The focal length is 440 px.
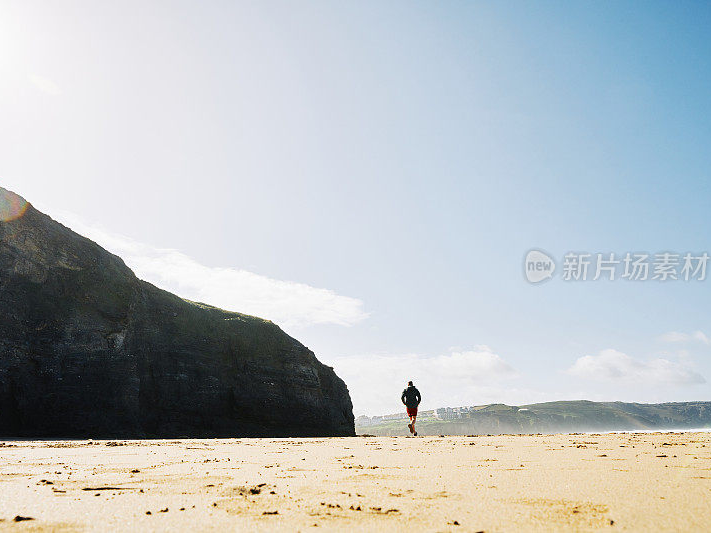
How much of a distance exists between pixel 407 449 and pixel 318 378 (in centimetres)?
3173

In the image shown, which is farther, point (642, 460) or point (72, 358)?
point (72, 358)

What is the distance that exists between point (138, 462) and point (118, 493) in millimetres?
2423

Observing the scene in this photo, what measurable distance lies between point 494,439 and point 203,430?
75.0ft

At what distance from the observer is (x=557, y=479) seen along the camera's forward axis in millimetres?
3438

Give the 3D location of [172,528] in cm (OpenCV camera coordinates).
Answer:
(-86, 123, 204)

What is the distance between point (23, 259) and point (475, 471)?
27011 millimetres

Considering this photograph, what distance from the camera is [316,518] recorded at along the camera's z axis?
227 centimetres

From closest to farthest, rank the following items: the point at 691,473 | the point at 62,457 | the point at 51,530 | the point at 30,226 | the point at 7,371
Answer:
the point at 51,530 < the point at 691,473 < the point at 62,457 < the point at 7,371 < the point at 30,226

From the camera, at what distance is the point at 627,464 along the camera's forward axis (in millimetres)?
4343

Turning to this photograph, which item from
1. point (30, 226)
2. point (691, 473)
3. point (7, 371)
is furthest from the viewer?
point (30, 226)

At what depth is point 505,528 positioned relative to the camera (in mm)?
2016

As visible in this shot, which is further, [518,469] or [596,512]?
[518,469]

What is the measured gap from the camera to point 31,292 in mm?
23168

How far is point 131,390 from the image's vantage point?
82.2 feet

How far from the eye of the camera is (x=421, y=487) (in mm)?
3193

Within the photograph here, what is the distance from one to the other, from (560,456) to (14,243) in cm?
2736

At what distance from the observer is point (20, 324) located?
2189cm

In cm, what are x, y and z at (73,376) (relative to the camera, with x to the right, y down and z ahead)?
(-1485, 580, 2278)

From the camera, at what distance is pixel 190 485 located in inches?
133

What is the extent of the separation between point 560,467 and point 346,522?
293 centimetres

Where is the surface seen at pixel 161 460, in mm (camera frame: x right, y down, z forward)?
(-2402, 2400, 5373)

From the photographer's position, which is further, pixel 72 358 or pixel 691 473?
pixel 72 358
